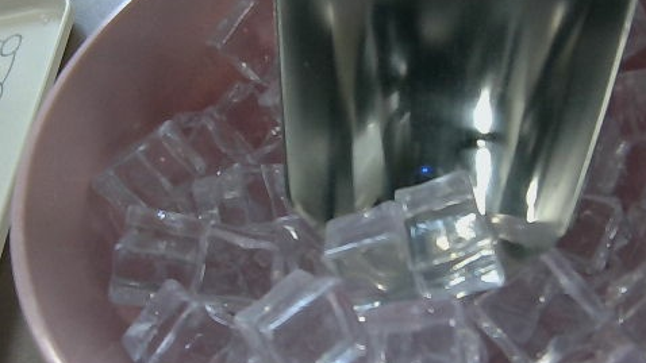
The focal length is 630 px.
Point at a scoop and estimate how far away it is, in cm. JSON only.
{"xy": [456, 37], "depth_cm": 16.1}
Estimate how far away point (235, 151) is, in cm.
21.7
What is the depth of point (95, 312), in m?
0.186
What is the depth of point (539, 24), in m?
0.155
